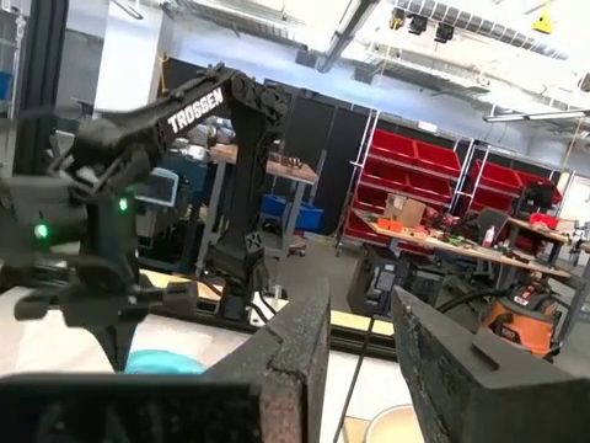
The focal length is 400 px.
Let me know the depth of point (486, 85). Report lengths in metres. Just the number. 4.36
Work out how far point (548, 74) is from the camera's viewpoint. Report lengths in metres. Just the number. 3.90
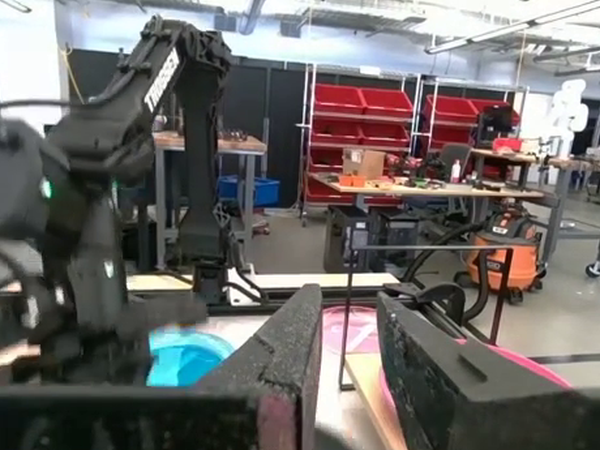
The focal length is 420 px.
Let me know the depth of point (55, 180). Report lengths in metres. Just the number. 0.27
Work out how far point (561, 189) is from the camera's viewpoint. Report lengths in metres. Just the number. 3.20
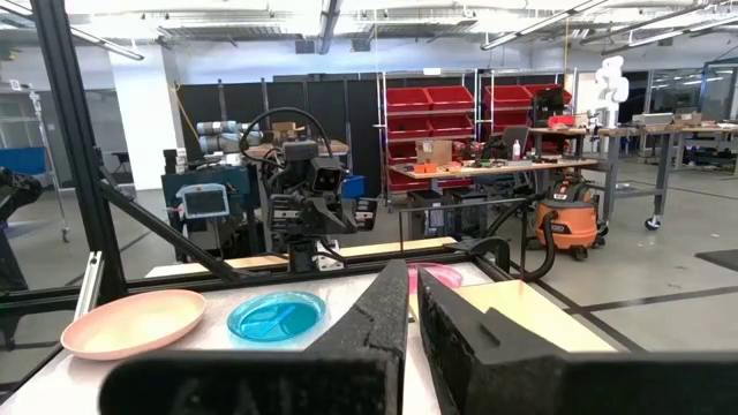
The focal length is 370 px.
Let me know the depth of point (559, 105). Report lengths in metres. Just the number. 3.90
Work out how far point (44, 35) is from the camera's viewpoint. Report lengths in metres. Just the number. 0.58
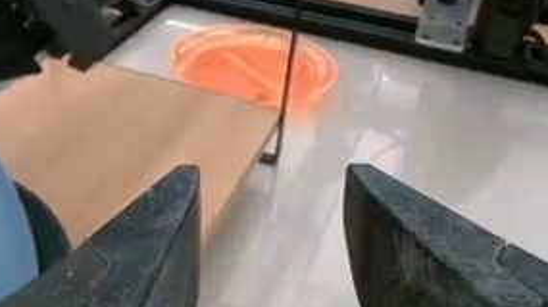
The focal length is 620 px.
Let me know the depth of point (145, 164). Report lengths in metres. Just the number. 0.40
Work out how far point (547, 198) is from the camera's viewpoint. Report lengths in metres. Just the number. 0.50
